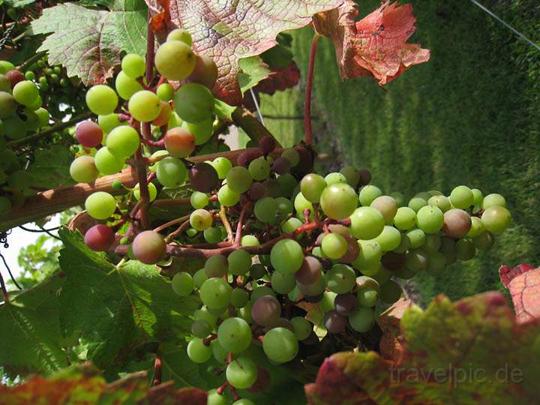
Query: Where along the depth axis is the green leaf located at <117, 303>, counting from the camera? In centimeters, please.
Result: 30.6
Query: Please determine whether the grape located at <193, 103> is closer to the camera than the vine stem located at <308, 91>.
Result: Yes.
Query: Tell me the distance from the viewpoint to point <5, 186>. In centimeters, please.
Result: 31.3
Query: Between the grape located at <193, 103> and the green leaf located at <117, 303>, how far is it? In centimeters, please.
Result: 10.6
